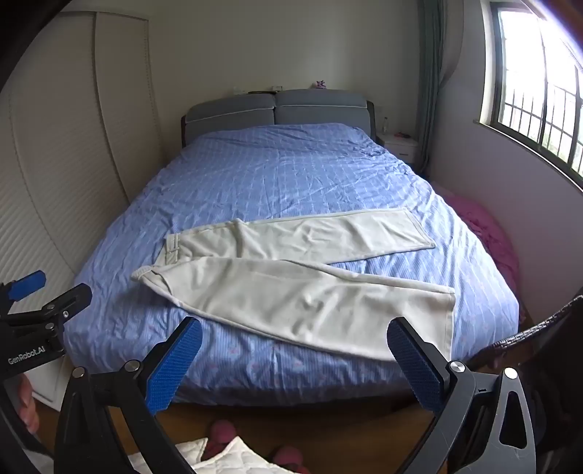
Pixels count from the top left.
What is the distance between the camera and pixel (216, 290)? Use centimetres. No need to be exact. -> 58
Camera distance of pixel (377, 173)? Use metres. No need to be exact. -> 1.11
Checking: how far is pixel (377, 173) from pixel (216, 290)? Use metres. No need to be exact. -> 0.99
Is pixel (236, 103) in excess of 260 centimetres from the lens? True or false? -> False
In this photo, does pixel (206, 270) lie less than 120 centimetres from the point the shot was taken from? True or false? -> True
